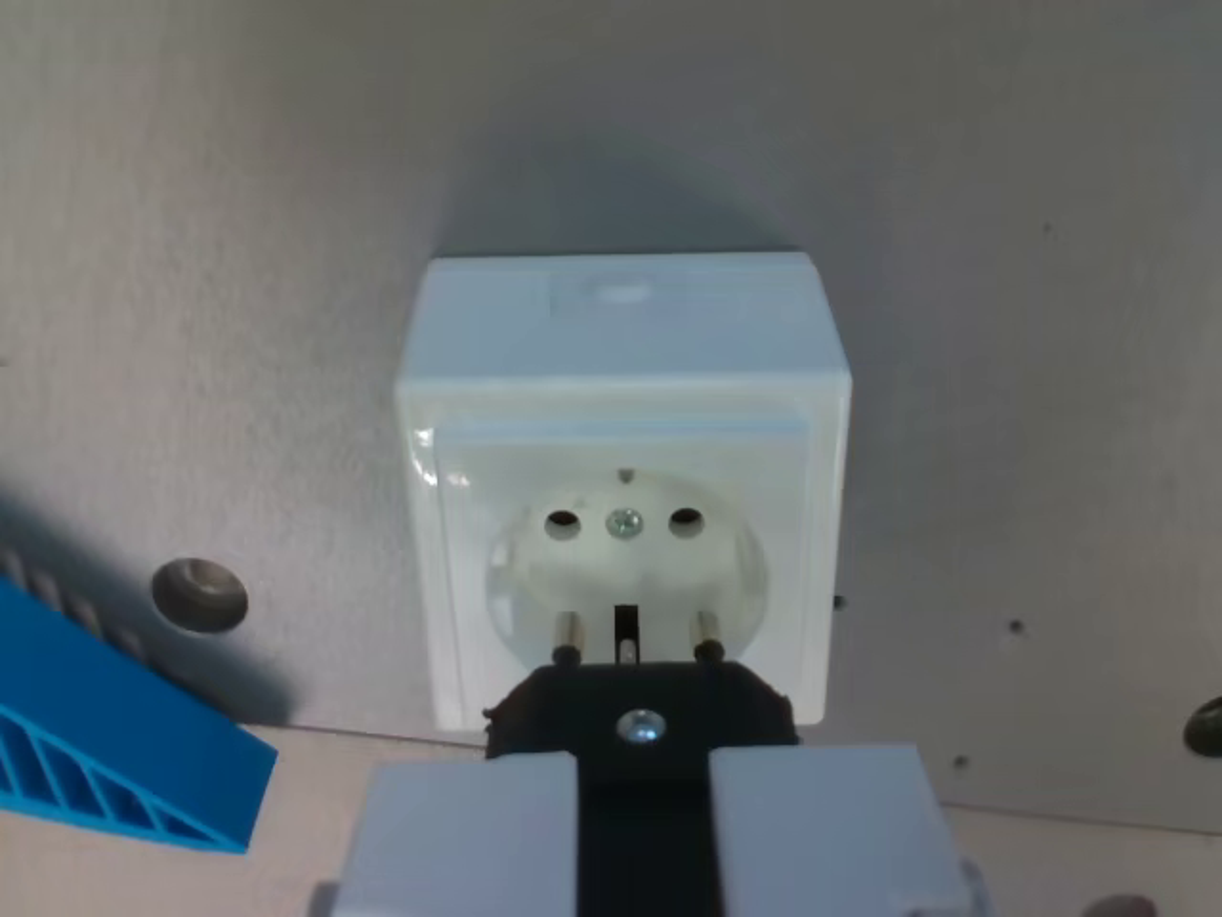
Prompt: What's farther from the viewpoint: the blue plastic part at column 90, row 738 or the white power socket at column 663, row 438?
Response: The blue plastic part.

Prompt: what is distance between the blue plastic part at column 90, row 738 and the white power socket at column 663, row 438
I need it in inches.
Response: Just about 4.8 in.

